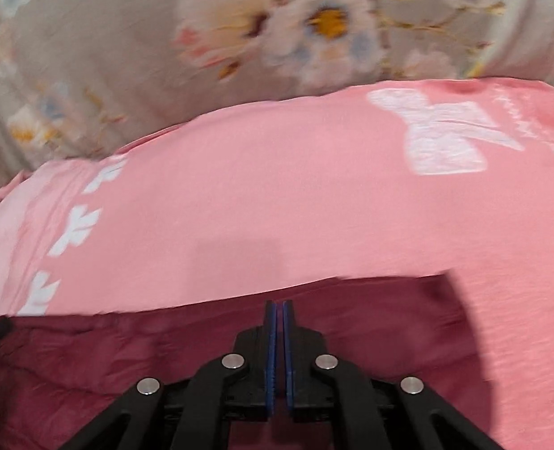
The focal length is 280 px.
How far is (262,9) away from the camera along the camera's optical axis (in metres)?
0.34

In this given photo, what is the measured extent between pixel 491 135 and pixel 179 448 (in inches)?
18.79

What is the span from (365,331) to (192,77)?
47.5 cm

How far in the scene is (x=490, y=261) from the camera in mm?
180

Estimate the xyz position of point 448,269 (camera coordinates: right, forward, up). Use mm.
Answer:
(137, 189, -34)

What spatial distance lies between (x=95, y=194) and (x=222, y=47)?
0.35 meters

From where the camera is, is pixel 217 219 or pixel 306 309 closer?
pixel 306 309

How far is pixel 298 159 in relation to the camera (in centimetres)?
33.8

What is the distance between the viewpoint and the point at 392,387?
64mm

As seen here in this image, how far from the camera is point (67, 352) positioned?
19.8 centimetres

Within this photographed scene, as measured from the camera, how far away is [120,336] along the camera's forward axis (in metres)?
0.20

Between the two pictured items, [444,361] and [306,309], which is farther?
[306,309]

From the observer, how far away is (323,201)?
0.918 ft

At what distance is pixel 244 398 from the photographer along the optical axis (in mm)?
64

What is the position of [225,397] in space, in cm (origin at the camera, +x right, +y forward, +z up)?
(-1.4, 6.3, -4.6)

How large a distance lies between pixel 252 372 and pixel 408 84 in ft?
1.81

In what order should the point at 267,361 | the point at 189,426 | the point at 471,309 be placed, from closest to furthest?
the point at 189,426
the point at 267,361
the point at 471,309

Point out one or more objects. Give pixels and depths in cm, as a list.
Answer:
- pink sheet (279, 214): 28.4 cm
- jacket (145, 370): 17.5 cm
- grey floral bedspread (279, 26): 36.9 cm
